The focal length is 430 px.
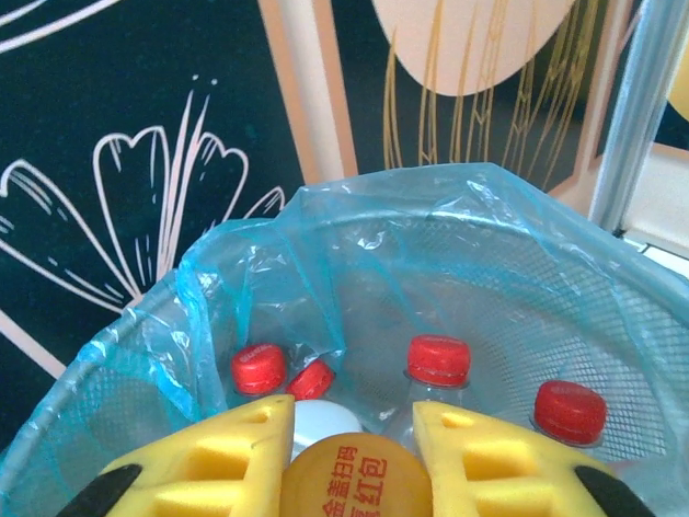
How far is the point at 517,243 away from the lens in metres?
0.211

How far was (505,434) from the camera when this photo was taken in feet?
0.238

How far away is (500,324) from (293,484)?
18.4 centimetres

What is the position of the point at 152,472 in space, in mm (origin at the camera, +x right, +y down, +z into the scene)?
(-28, 31, 62)

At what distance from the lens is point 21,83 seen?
172mm

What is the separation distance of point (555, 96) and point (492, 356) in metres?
0.307

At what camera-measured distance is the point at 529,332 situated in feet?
0.718

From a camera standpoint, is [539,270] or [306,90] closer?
[539,270]

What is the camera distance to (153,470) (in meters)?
0.063

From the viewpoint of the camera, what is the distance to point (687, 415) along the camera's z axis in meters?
0.144

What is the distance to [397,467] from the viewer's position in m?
0.073

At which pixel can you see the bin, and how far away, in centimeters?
(487, 183), 21.3 centimeters

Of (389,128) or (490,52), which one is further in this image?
(490,52)

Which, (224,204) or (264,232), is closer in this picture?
(264,232)

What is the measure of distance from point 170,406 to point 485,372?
0.547ft

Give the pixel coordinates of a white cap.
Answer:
(322, 422)

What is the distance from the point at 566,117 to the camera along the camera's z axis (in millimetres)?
453

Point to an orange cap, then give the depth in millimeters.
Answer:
(357,483), 70 millimeters

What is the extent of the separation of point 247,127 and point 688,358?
0.222 meters

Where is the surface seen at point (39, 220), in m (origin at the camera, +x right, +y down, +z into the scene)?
(-0.141, -0.017, 0.198)
